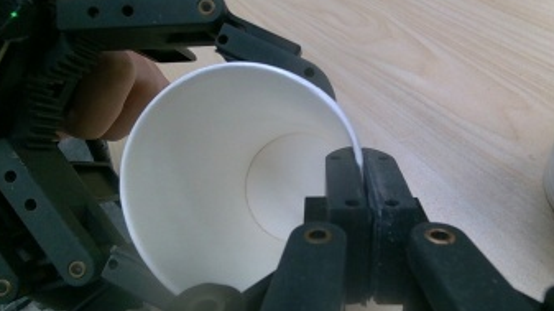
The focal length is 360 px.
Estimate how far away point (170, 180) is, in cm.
10.0
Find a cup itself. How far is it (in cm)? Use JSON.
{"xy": [239, 130], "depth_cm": 11.5}
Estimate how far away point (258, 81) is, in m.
0.09
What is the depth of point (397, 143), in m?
0.23
